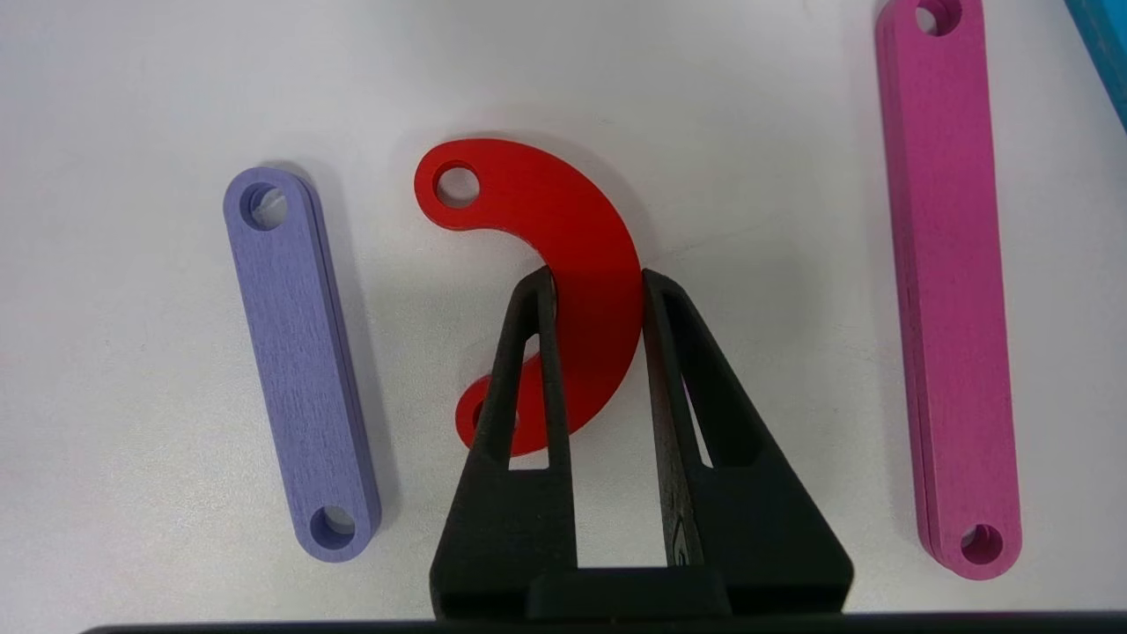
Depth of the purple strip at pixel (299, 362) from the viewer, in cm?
12.3 centimetres.

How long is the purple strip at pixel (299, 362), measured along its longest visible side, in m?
0.088 metres.

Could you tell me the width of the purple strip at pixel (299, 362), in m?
0.020 metres.

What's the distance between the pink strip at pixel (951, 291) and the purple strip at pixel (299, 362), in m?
0.140 metres.

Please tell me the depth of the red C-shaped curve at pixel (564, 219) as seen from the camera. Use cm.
11.5 centimetres.

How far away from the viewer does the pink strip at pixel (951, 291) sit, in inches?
4.7 inches.

